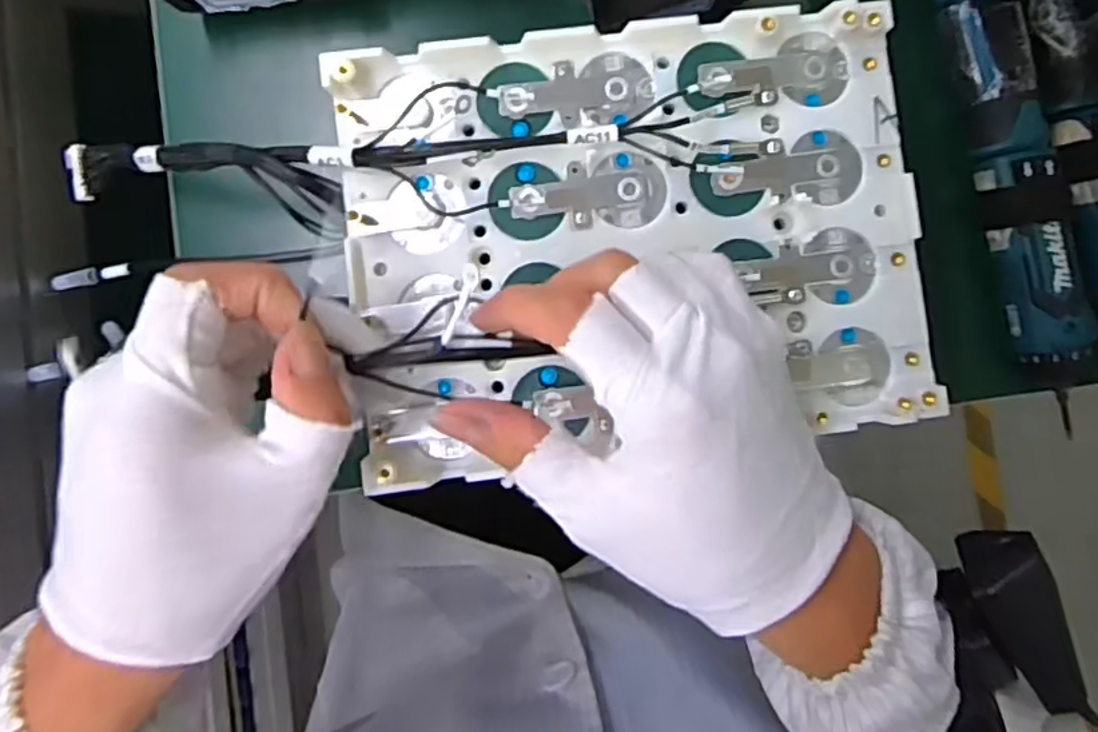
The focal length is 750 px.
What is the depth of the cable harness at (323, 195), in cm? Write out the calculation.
Edges: (84, 204), (754, 145)
Real size ≈ 28.0 cm
Apparent size = √((754 − 84)² + (204 − 145)²) = 673 px
Distance = focal length × real size ÷ apparent size = 750 × 28.0 ÷ 673 = 31.2 cm
